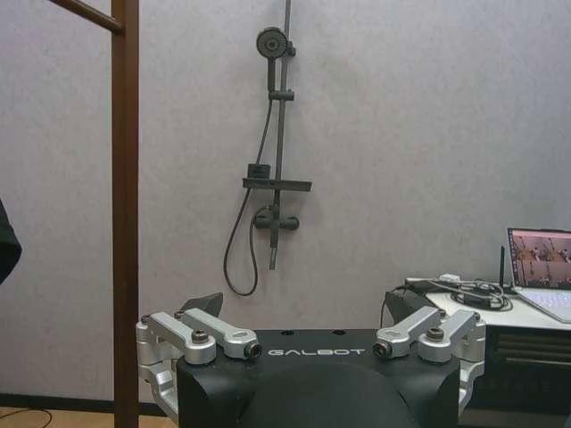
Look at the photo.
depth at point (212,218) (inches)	61.0
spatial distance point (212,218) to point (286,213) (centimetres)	32.6
